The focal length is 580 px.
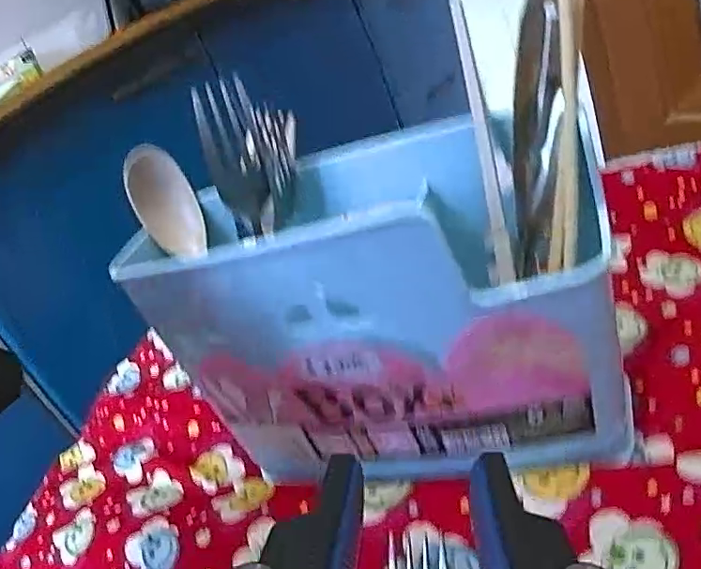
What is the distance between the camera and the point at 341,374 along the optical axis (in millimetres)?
206

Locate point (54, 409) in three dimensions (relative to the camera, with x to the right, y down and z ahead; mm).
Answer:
(-367, 145, 631)

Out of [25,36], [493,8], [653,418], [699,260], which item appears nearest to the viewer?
[653,418]

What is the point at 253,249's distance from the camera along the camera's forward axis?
0.608 feet

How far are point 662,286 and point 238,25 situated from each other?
747 mm

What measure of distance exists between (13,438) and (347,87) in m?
0.798

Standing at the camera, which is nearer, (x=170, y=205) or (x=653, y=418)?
(x=653, y=418)

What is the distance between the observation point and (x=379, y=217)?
16.7 centimetres

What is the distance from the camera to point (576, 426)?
205 mm

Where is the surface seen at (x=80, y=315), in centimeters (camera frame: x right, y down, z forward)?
(-33.4, 3.3, 65.4)

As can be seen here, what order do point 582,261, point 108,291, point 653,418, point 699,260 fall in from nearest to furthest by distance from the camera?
point 582,261 < point 653,418 < point 699,260 < point 108,291

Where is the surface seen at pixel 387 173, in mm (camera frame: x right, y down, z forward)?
(14, -45, 228)

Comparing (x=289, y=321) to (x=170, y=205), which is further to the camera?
(x=170, y=205)

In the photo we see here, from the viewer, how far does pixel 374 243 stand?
172 mm

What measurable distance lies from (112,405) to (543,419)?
1.114 ft

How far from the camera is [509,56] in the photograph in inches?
52.66

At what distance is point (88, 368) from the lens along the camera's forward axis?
0.662 metres

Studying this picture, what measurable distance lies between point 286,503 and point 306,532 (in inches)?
6.88

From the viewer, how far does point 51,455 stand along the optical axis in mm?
620

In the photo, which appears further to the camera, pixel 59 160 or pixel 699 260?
pixel 59 160

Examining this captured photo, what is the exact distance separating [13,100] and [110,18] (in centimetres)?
47.2

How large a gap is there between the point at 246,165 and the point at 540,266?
0.383 feet

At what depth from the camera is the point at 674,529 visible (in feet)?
0.547
